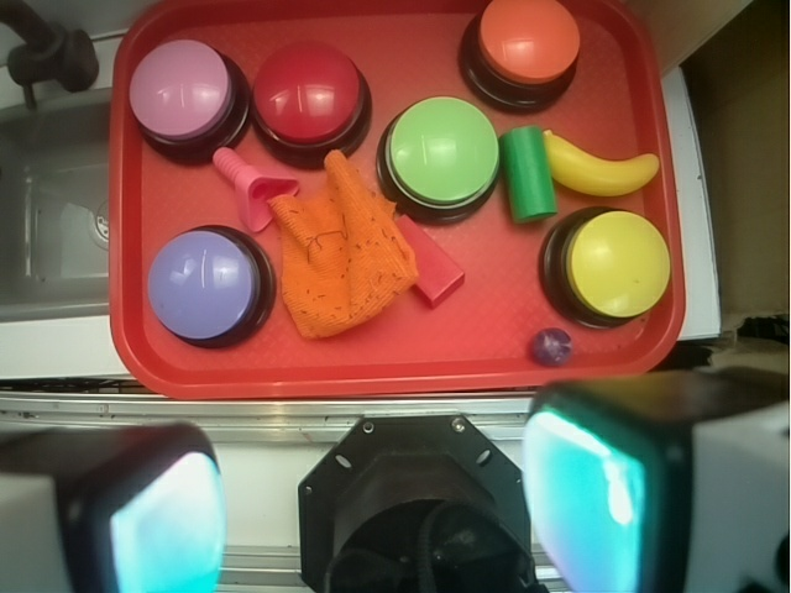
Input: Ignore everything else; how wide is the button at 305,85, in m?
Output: 0.074 m
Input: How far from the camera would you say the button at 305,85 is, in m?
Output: 0.256 m
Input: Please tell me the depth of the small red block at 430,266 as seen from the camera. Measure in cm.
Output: 27.3 cm
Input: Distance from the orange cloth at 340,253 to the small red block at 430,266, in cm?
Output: 6.0 cm
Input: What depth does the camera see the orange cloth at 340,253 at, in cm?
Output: 26.6 cm
